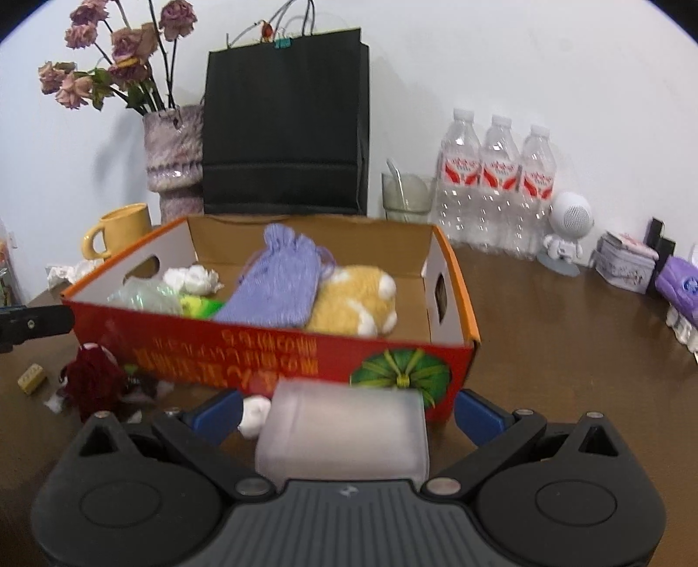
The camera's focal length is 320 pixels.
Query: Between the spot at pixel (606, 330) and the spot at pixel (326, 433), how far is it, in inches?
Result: 14.5
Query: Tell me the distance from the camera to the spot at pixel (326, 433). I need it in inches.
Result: 6.0
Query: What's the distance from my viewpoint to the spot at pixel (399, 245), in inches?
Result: 14.7
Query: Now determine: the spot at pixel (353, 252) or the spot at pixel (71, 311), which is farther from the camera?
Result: spot at pixel (353, 252)
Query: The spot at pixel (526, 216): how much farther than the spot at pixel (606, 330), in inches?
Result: 5.4
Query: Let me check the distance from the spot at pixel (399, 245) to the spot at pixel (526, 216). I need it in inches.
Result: 9.7
